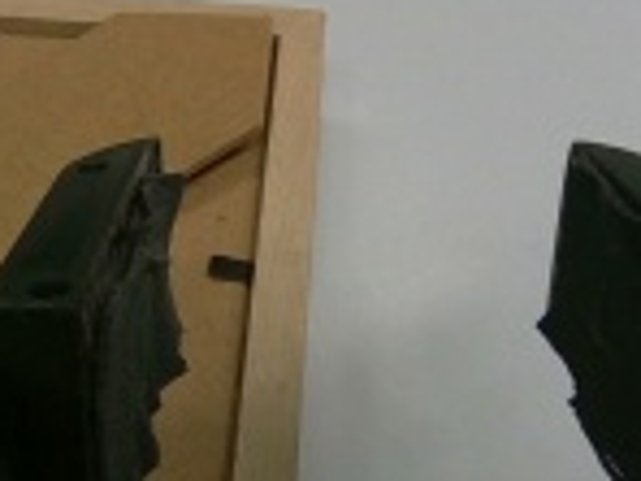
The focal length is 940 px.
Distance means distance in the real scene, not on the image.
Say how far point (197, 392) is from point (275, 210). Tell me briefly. The straight-line distance between point (197, 392) and point (275, 210) is 0.034 m.
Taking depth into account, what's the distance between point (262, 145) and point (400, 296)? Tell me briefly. The estimated distance from point (400, 296) to point (262, 145) is 0.042 m.
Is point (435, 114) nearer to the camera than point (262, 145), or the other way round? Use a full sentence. When point (262, 145) and point (435, 114) are compared by distance to the camera, the closer is point (262, 145).
